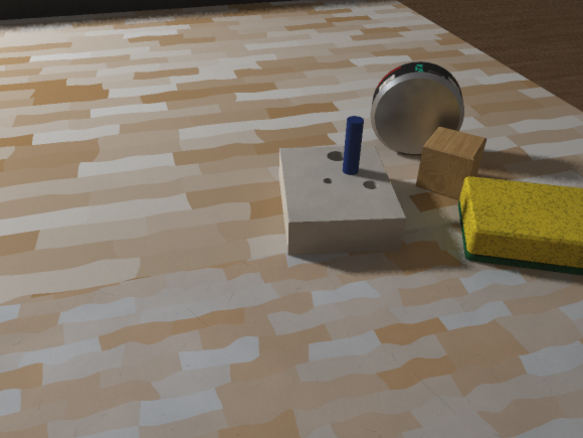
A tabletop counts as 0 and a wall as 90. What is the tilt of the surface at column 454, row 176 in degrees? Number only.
90
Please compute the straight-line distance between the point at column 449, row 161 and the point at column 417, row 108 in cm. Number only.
7
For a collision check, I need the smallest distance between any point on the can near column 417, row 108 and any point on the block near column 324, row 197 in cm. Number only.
4
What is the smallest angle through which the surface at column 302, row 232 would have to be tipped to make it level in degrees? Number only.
90
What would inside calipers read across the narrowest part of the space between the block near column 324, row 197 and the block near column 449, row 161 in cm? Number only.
4
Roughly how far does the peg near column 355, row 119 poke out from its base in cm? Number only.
5
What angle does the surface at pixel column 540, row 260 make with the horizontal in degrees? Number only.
87
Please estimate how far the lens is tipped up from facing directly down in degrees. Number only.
52
